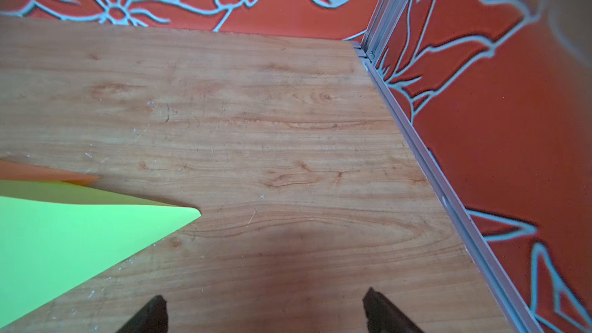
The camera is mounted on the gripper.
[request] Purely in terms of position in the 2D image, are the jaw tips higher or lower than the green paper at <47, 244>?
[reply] In the 2D image, the jaw tips appear lower than the green paper at <47, 244>.
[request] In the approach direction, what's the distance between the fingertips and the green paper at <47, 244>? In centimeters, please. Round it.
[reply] Close to 4 cm.
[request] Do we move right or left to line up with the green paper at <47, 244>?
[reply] left
